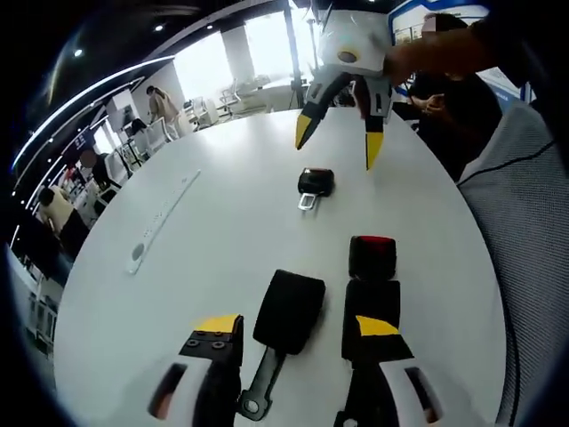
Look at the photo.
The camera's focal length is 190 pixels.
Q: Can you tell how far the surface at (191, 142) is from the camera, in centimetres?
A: 63.8 cm
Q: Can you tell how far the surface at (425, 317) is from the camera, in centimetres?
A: 14.2 cm
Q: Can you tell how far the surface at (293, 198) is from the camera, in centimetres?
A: 28.6 cm
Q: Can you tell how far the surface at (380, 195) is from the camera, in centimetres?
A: 26.4 cm
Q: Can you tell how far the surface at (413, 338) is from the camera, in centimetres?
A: 13.2 cm
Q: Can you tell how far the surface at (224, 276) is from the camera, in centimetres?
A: 21.6 cm
